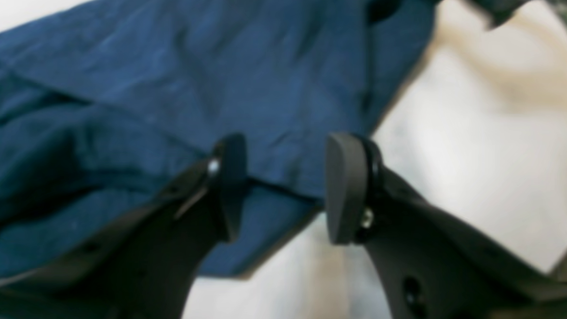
At what distance from the camera does the spot at (510, 240) appear? A rough figure will do.
roughly 230 millimeters

Estimate the distance between the camera and the spot at (285, 216). A rough figure will do.
roughly 192 millimeters

What's the camera depth reading for the spot at (387, 139)? A rough figure will do.
roughly 245 millimeters

